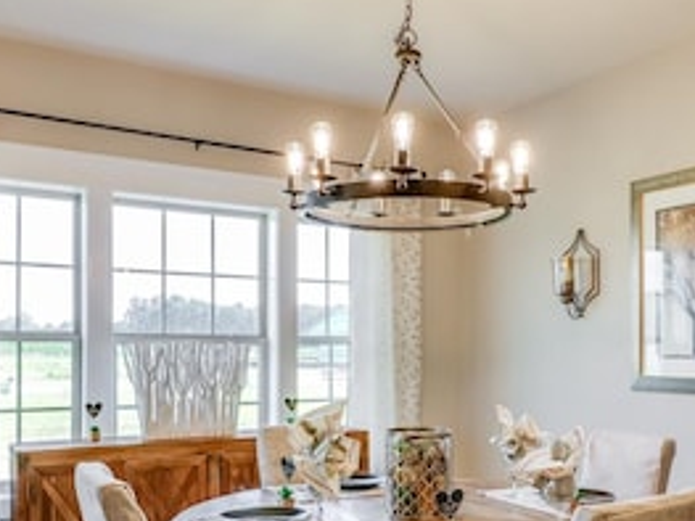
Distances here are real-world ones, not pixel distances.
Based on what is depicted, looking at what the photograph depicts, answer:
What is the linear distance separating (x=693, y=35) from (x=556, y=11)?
70 cm

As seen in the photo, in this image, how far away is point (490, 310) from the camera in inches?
188

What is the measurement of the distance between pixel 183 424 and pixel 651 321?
2.31 m

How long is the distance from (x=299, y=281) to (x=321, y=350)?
0.43 meters

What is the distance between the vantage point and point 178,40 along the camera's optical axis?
386 cm

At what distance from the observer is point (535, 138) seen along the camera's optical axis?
4.53 metres

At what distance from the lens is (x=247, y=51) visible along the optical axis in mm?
3957

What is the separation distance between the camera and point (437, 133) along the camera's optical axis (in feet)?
16.4

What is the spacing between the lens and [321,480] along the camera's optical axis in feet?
7.94

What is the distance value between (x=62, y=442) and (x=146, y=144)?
5.08 ft

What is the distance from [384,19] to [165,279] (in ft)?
5.87

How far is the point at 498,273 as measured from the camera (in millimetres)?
4748

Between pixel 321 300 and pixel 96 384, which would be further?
pixel 321 300

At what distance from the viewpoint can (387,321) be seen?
15.4 feet

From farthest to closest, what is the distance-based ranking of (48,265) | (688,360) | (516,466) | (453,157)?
(453,157), (48,265), (688,360), (516,466)

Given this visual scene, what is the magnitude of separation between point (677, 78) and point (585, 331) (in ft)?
4.31

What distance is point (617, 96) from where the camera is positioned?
3.99 meters

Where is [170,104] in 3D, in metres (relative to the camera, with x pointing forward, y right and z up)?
(4.27, -0.90, 0.79)

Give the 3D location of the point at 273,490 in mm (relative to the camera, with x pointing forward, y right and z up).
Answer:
(2792, -261, -835)

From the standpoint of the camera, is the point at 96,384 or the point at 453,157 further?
the point at 453,157

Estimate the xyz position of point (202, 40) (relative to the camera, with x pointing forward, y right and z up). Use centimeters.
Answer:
(384, -66, 101)

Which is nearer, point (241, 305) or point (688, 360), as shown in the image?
point (688, 360)

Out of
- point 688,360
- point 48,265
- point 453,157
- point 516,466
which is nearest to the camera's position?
point 516,466
